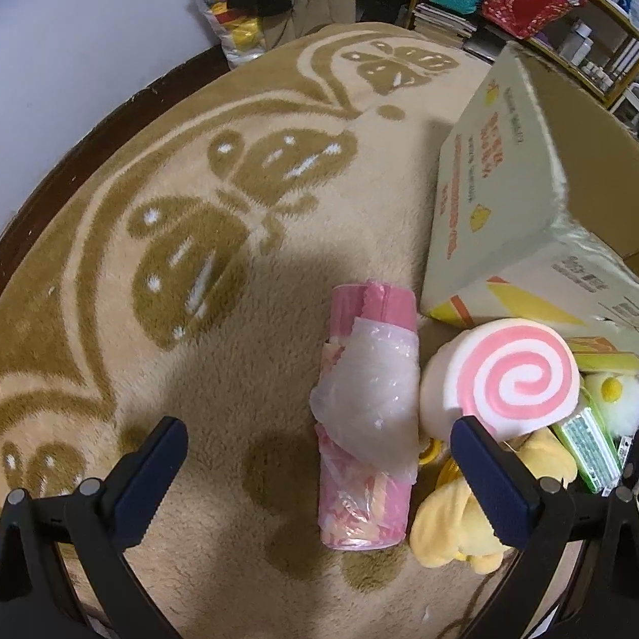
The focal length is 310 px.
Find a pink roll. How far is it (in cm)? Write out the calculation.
Pixel: (367, 429)
Opposite edges: (313, 416), (418, 415)
Size in pixels = √((418 - 313)² + (416 - 415)²) = 105 px
True size ≈ 4.7 cm
Depth = focal length × true size / size in pixels = 310 × 4.7 / 105 = 13.9 cm
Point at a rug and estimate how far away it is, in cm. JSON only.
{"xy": [173, 354], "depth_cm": 15.8}
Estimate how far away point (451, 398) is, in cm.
11.4
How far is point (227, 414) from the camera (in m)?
0.149
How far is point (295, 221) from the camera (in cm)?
17.7
